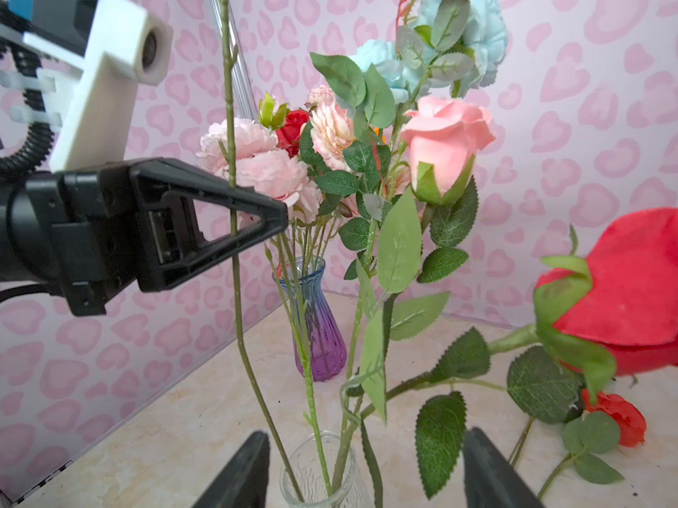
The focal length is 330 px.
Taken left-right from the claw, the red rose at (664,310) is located 0.09 m right.
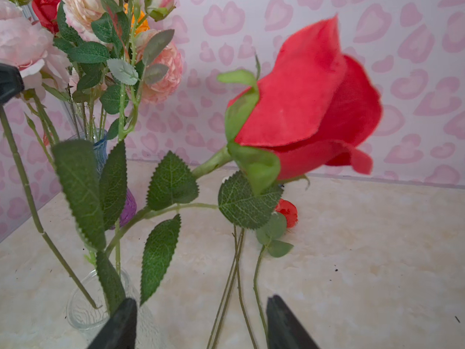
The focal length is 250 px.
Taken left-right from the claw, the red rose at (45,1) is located 0.20 m left.
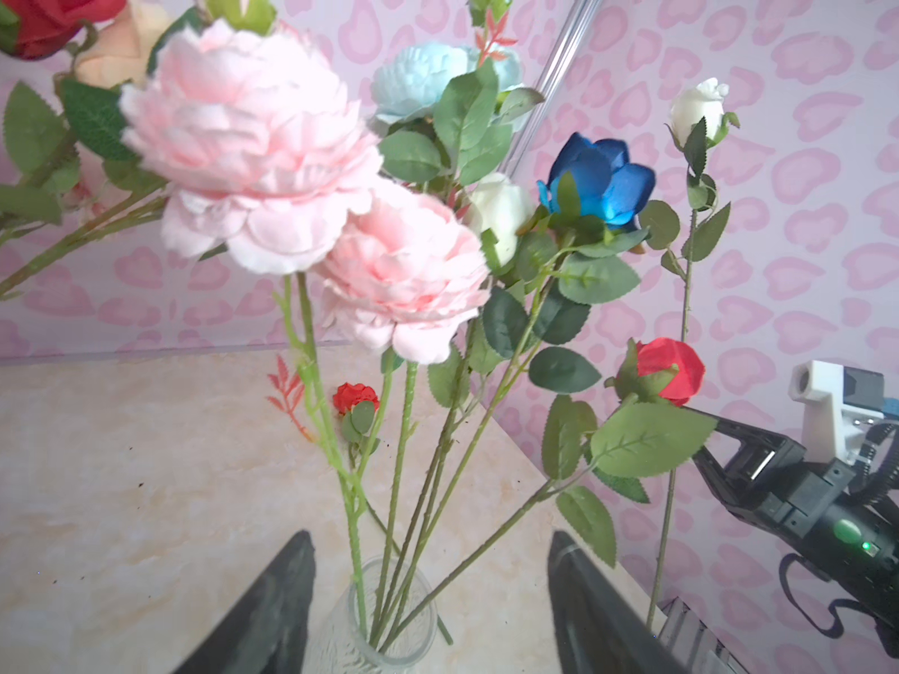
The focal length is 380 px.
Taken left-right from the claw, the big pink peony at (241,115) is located 0.05 m left.
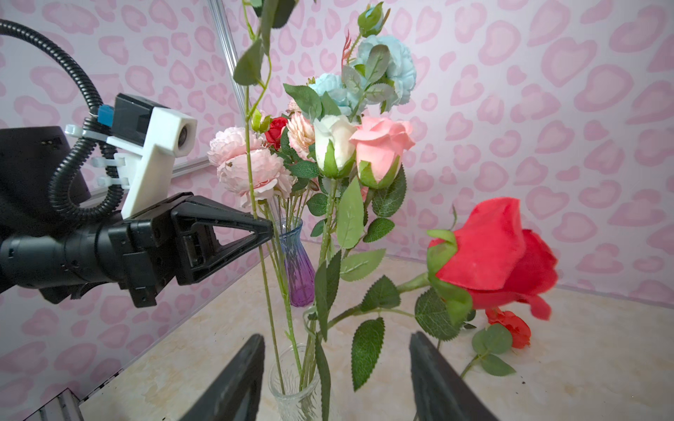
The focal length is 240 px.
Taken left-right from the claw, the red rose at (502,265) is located 0.07 m right.
